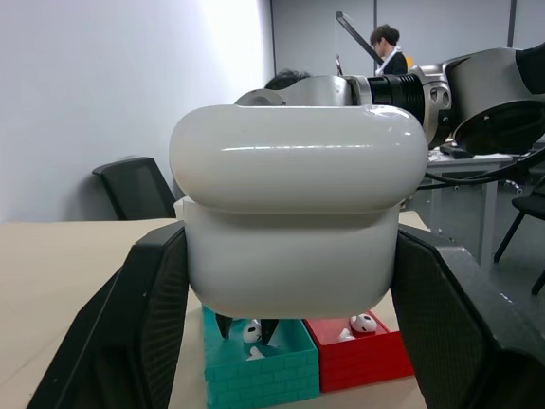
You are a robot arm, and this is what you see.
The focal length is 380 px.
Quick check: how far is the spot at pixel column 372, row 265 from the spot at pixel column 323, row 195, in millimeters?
21mm.
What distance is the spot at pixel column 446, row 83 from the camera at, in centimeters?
29.0cm.
